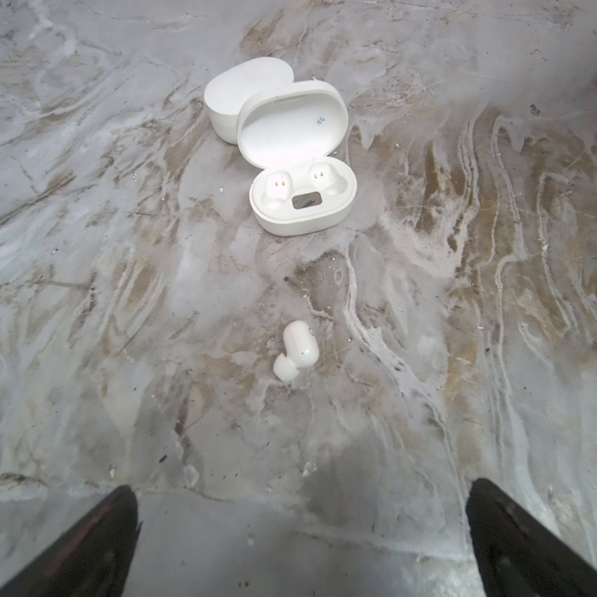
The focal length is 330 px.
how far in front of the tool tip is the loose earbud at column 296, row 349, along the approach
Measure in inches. Estimated 2.7 in.
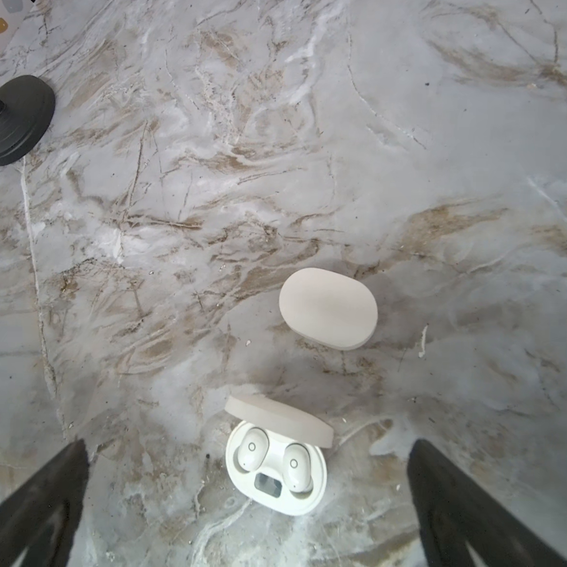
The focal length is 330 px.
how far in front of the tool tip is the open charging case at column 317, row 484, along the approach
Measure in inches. Estimated 1.9 in.
